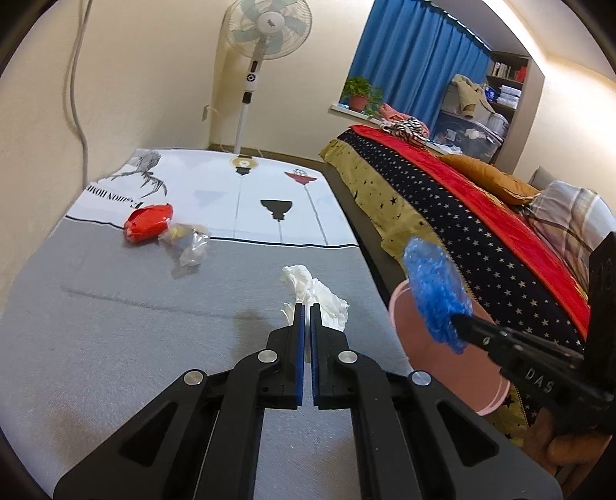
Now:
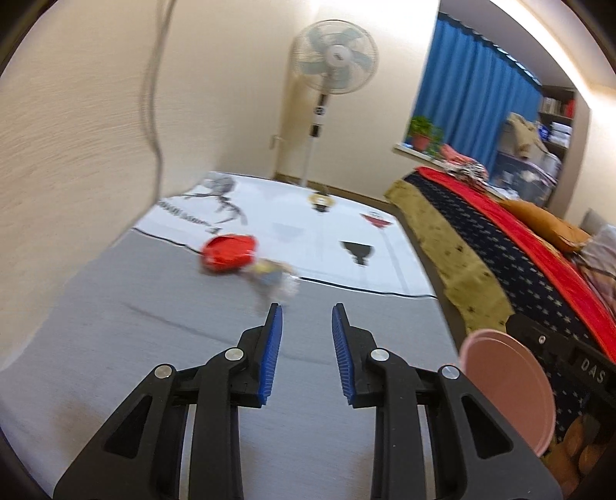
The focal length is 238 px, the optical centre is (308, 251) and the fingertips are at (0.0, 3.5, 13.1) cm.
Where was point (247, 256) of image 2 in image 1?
[162, 223]
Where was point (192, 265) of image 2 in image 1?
[116, 240]
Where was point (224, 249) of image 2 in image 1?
[141, 220]
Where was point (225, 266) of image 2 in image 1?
[142, 236]
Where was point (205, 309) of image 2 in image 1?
[126, 279]
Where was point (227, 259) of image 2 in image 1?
[143, 228]
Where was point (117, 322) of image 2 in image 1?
[55, 305]
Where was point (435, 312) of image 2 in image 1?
[358, 261]
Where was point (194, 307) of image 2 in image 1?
[117, 279]
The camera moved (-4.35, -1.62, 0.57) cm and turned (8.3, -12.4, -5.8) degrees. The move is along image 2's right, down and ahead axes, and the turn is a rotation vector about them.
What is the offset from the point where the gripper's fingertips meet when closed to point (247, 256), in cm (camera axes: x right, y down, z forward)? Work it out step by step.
In image 1: (162, 223)
Lens distortion: too large to triangulate
Depth by eye: about 27.6 cm
Right of the camera = (x - centre x) * depth / focal length = (247 - 308) * 27.6 / 238 = -7.1 cm
Down from the camera = (y - centre y) * depth / focal length = (256 - 251) * 27.6 / 238 = 0.6 cm
Offset = (right, down, depth) - fingertips = (-7.1, 0.6, 27.6) - (0.0, 3.5, 13.1) = (-7.1, -2.9, 14.5) cm
Between the fingers? no
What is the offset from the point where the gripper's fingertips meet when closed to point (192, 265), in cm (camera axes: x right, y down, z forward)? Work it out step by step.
In image 1: (116, 240)
Lens distortion: too large to triangulate
Depth by eye: about 27.2 cm
Right of the camera: about -14.5 cm
Down from the camera: about 1.8 cm
Offset = (right, down, depth) - fingertips = (-14.5, 1.8, 27.2) - (0.0, 3.5, 13.1) = (-14.5, -1.7, 14.1) cm
Between the fingers? no
